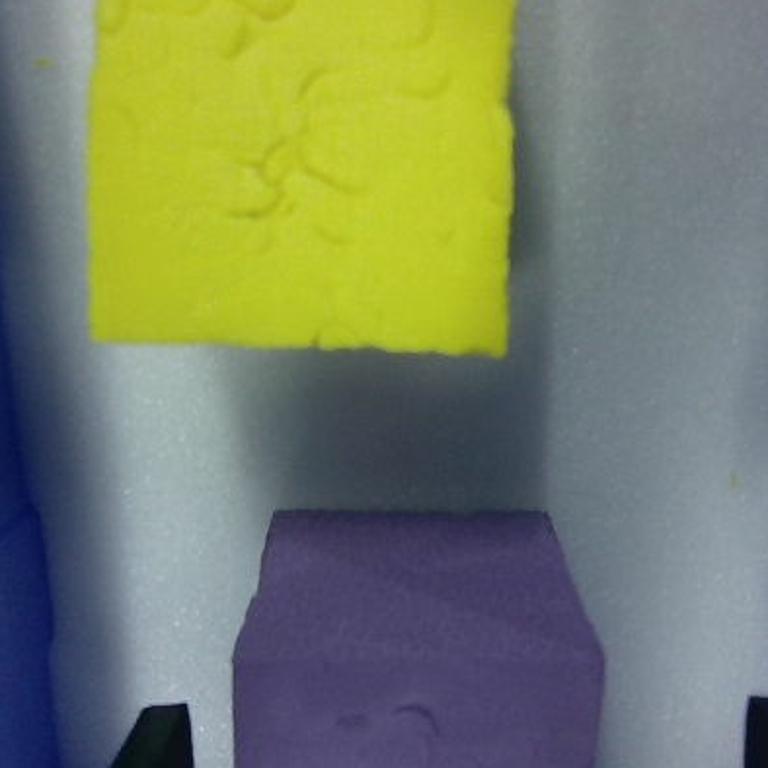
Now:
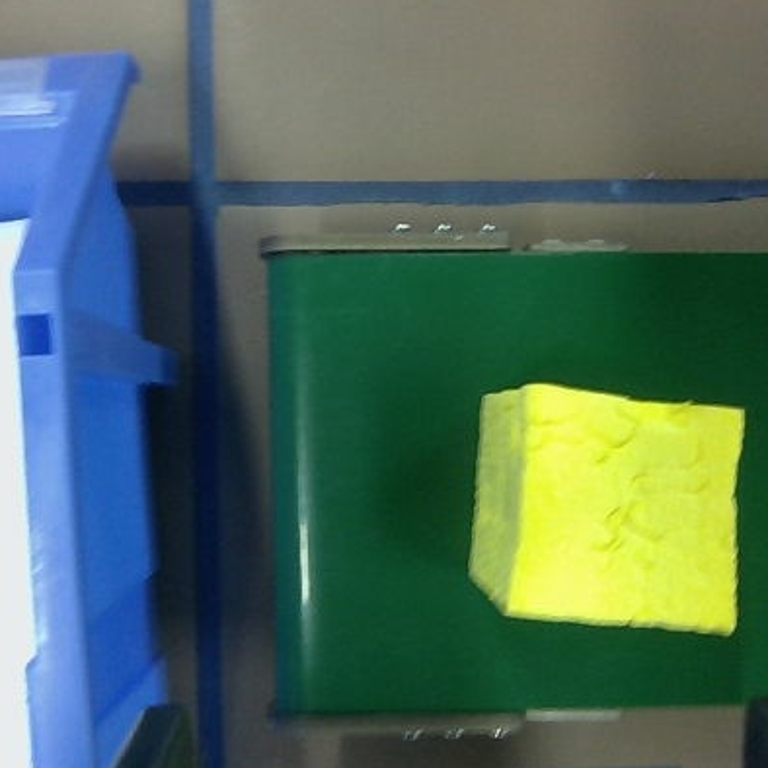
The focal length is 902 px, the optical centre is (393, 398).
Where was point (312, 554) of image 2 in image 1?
out of view
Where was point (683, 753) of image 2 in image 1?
out of view
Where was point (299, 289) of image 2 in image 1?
out of view
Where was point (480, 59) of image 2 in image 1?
out of view
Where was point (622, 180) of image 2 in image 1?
out of view
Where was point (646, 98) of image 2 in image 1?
out of view
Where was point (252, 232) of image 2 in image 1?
out of view
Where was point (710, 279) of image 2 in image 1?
out of view
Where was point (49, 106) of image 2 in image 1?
out of view
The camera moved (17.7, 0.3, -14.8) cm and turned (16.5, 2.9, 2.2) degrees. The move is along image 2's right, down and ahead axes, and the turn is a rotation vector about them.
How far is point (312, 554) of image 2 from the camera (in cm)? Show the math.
In image 1: out of view, so can't triangulate
Depth: about 29.0 cm
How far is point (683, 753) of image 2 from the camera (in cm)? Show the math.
In image 1: out of view, so can't triangulate
Depth: about 36.0 cm
